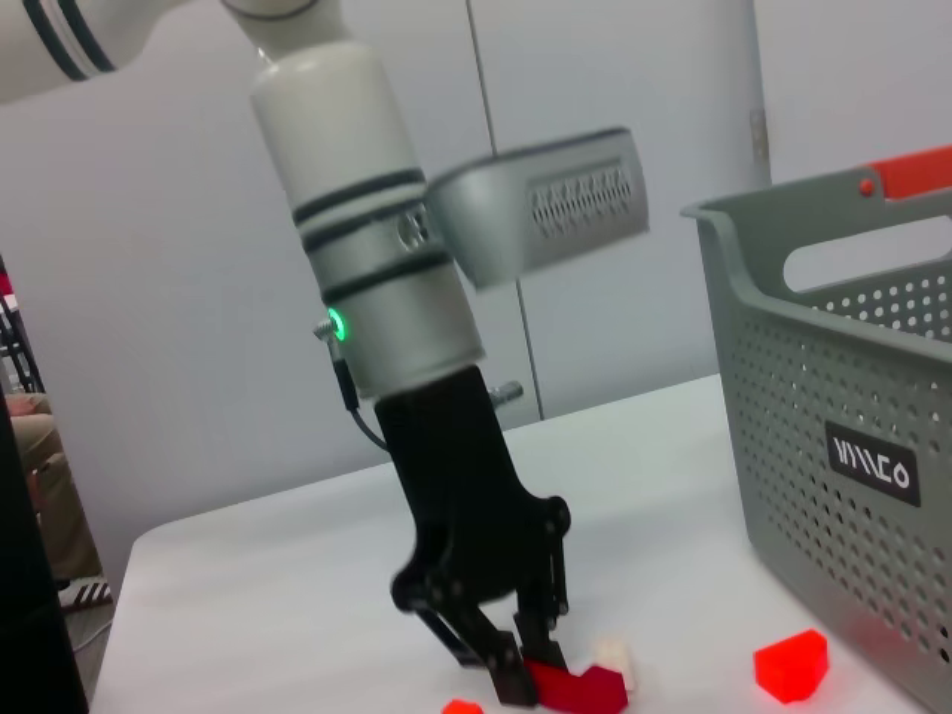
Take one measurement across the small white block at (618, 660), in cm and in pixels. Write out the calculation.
Physical size ≈ 2.5 cm
Edges: (595, 641), (633, 673)
Size in pixels = √((633 - 595)² + (673 - 641)²) = 50 px
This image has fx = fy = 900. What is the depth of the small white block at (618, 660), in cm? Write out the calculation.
Distance from the camera = focal length × physical size / size in pixels = 900 × 2.5 / 50 = 45.0 cm
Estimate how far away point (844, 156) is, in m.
0.78
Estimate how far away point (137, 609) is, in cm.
59.4
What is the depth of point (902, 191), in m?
0.52
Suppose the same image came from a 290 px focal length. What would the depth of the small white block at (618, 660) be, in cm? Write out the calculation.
Distance from the camera = focal length × physical size / size in pixels = 290 × 2.5 / 50 = 14.5 cm
